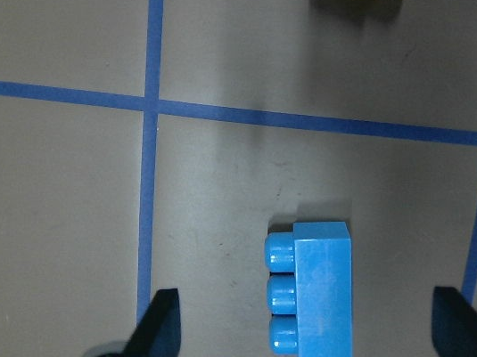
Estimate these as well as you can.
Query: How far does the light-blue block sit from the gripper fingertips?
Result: approximately 117 mm
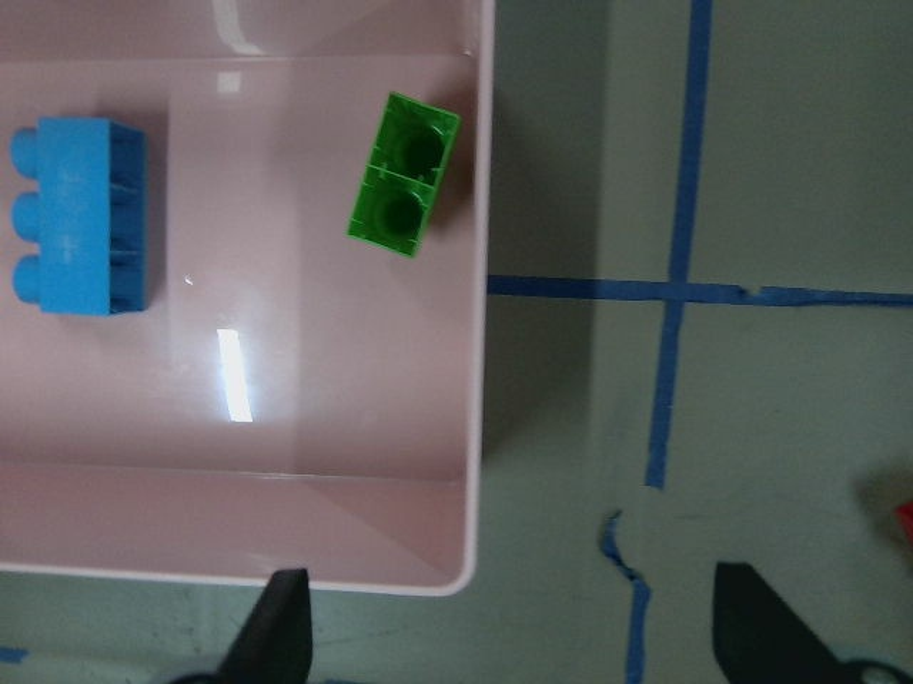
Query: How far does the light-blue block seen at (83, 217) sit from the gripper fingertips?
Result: approximately 275 mm
